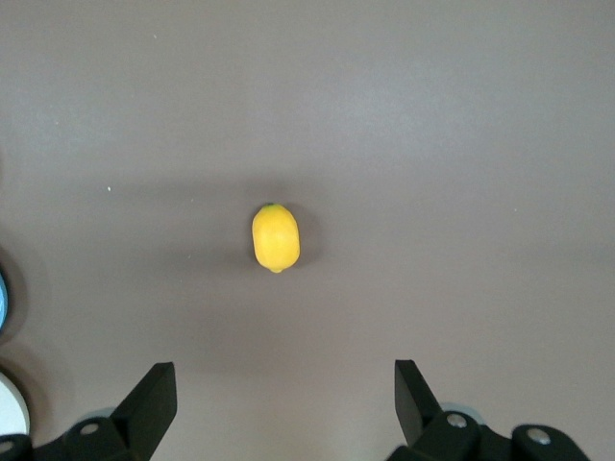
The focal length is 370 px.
- Depth to the spot at (100,443), please.
- It's 9.7 centimetres away.
- Depth to the spot at (112,254), please.
- It's 54.7 centimetres away.
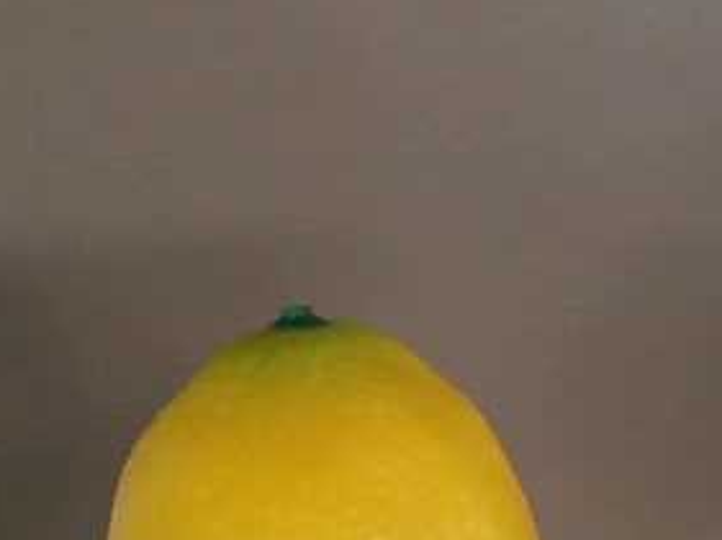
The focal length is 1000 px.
- Depth to the spot at (237,104), please.
- It's 29.8 centimetres away.
- Depth to the spot at (466,515), please.
- It's 12.5 centimetres away.
